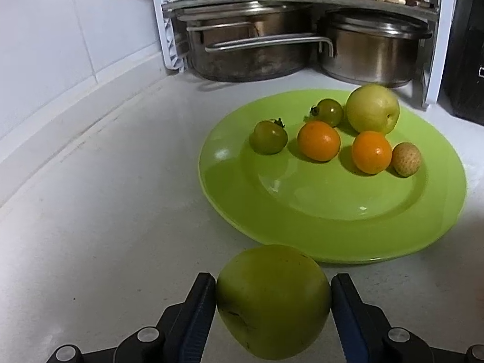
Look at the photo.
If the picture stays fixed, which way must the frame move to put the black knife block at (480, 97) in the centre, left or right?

right

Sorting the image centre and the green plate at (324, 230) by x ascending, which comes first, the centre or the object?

the centre

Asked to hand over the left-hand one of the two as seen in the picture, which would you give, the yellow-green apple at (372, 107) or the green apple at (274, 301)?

the green apple

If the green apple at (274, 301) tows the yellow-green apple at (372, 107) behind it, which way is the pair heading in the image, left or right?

left

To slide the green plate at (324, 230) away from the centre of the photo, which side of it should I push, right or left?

left

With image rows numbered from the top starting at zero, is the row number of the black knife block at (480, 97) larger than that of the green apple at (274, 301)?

no

